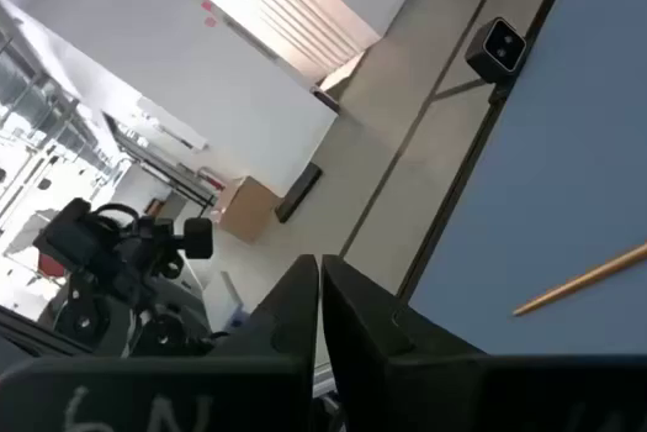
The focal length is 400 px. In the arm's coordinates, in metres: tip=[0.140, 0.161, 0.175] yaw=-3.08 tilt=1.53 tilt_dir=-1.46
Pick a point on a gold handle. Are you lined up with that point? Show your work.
Gold handle: pixel (603, 274)
Spot straight below the gripper: below the picture
Error right in the picture ≈ 0.050 m
Error up in the picture ≈ 0.099 m
Picture right, in the arm's axes = (cos(yaw), sin(yaw)) = (cos(-3.08), sin(-3.08)) = (-0.998, -0.062)
Picture up, in the arm's axes = (-sin(yaw), cos(yaw)) = (0.062, -0.998)
Move = error right × picture right + error up × picture up = 0.050 × (-0.998, -0.062) + 0.099 × (0.062, -0.998) = (-0.044, -0.102) m
Goal = tip + move = (0.140, 0.161) + (-0.044, -0.102) = (0.096, 0.059) m
Distance to move = √((-0.044)² + (-0.102)²) = 0.111 m
Lined up (within 0.02 m)? 0.111 ≥ 0.02, so no
